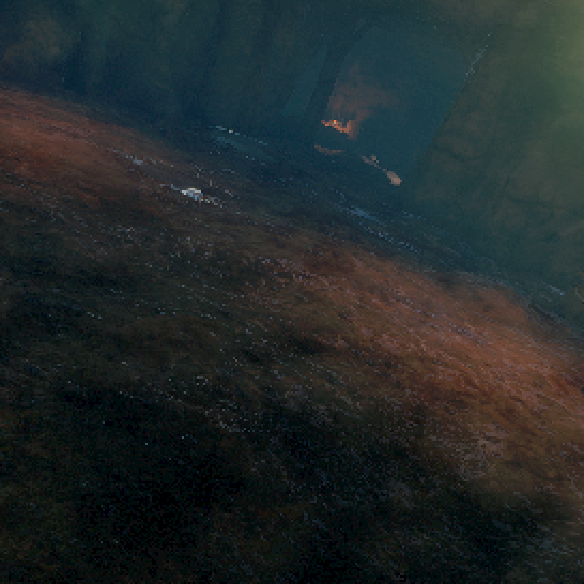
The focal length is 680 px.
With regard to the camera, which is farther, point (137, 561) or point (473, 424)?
point (473, 424)

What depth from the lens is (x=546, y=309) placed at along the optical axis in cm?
1218

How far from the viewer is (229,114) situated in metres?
18.2

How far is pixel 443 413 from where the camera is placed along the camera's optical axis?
5.93m

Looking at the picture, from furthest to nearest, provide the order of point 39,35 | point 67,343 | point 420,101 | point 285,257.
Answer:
point 420,101
point 39,35
point 285,257
point 67,343

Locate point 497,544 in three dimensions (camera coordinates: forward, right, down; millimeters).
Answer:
(4210, 1306, 1612)

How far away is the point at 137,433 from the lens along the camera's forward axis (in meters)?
3.83

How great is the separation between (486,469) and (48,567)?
139 inches

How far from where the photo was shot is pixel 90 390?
13.3 ft

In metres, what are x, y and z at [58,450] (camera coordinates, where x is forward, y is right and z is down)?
(3.44, -1.18, 0.81)

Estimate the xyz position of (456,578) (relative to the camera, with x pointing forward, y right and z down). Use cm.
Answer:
(368, 92, 160)

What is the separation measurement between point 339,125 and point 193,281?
21071 millimetres

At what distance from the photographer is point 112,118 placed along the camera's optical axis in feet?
42.6

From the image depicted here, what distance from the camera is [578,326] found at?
11626mm

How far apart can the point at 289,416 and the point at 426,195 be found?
42.1 feet

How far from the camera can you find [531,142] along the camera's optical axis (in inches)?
627

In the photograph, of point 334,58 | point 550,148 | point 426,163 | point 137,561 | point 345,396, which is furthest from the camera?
point 334,58

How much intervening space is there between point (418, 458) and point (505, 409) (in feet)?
6.14

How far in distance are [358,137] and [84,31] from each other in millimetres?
13398

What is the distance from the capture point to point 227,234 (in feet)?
27.2

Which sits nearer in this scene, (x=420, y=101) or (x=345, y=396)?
(x=345, y=396)

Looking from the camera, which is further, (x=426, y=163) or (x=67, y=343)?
(x=426, y=163)

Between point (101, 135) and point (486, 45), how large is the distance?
31.4 feet
